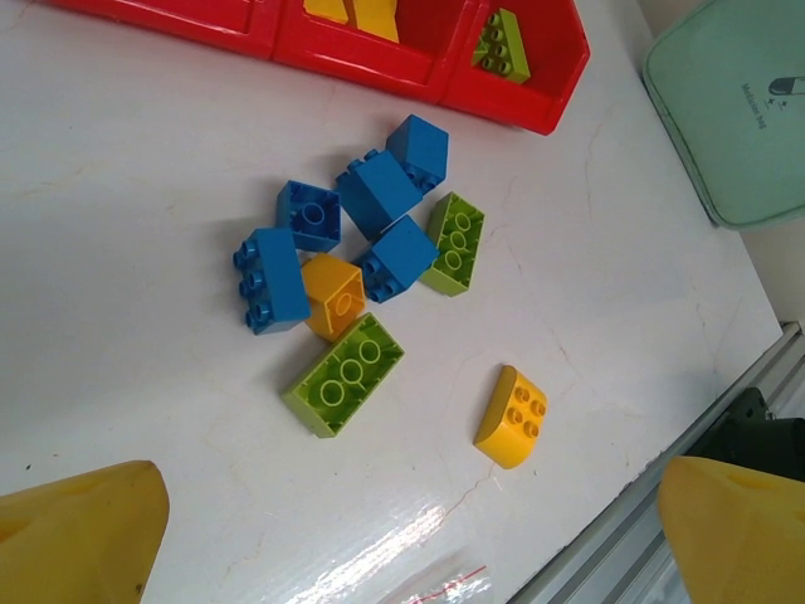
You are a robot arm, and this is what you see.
Input: Holding the blue brick @ (272, 288) still, which way must the gripper be shifted, right or left as the camera sees it, to end up at the blue brick @ (272, 288)?
Output: Left.
Input: Would a small leftward shift of the gripper, as seen by the wrist camera, take it away from or toward the lime green plastic brick @ (325, 397)?
Output: Toward.
Input: Gripper's trailing side when heading for the blue brick @ (272, 288), camera view: right or left?
Output: Right.
